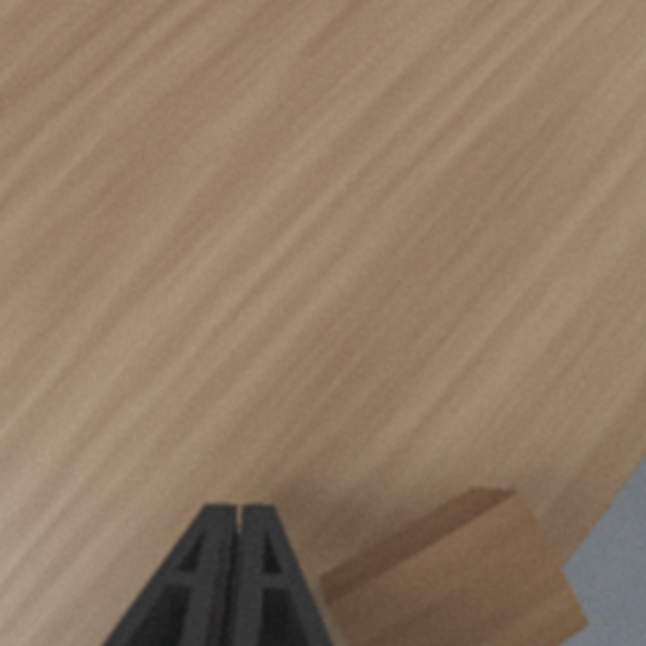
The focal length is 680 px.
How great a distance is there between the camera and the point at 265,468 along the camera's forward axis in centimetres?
14.7

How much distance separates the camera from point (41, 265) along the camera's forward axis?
0.508 feet

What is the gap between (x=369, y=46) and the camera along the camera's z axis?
0.171 metres

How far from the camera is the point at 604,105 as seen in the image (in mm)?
172
